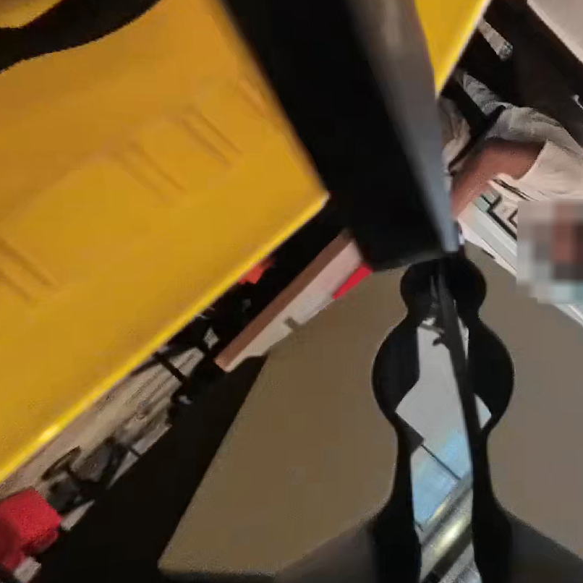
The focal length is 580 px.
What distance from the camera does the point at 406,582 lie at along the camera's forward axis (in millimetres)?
77

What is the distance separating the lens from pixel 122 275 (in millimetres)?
192

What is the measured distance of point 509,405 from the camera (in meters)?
0.080

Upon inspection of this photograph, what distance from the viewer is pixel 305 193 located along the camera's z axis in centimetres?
20.8
